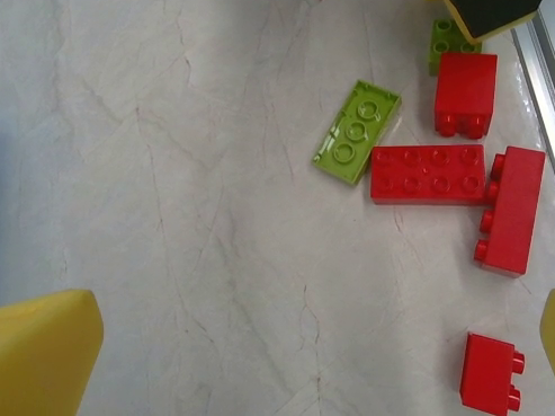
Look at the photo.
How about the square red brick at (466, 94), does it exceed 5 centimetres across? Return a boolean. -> false
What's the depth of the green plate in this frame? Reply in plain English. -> The camera is separated from the green plate by 28.3 centimetres.
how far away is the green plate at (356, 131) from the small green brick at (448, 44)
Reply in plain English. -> The direct distance between the small green brick at (448, 44) and the green plate works out to 8.0 centimetres.
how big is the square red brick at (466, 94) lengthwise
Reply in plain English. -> The estimate for the length of the square red brick at (466, 94) is 4.8 centimetres.
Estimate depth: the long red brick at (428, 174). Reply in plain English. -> By my estimate, the long red brick at (428, 174) is 25.1 centimetres from the camera.
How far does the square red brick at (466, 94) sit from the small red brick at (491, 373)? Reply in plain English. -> The estimated distance from the square red brick at (466, 94) to the small red brick at (491, 373) is 14.3 centimetres.
